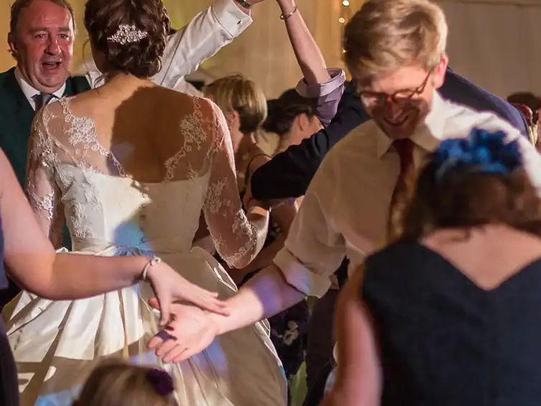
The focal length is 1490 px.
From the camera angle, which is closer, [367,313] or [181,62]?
[367,313]

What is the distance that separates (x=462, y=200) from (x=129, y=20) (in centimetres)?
157

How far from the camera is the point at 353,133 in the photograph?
2.85 metres

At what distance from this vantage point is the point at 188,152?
11.1 ft

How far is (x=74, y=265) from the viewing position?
2.65m

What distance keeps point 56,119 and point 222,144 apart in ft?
1.27

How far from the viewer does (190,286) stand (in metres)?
2.80

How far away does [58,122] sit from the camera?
3.36 meters

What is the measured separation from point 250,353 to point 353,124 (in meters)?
0.58

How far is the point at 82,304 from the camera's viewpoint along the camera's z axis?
10.8 ft

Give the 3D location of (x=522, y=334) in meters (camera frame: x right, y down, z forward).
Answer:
(0.30, 0.16, 1.84)

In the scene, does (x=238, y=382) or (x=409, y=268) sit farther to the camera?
(x=238, y=382)

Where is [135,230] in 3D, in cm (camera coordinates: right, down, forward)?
(-31, 6, 337)

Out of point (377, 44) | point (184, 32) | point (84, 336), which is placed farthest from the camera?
point (184, 32)

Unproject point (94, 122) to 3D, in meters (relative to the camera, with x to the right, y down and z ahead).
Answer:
(-0.40, -0.18, 3.35)

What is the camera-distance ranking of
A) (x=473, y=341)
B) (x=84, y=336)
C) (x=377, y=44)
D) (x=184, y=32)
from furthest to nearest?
(x=184, y=32) → (x=84, y=336) → (x=377, y=44) → (x=473, y=341)

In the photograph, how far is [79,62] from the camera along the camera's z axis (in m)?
8.37

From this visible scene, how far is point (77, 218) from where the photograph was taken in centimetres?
337

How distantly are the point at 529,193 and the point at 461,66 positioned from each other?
8.15m

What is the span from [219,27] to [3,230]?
6.62 feet

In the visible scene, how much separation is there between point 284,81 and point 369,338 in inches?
295

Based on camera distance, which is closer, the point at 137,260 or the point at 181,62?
the point at 137,260

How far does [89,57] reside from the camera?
8.13 meters
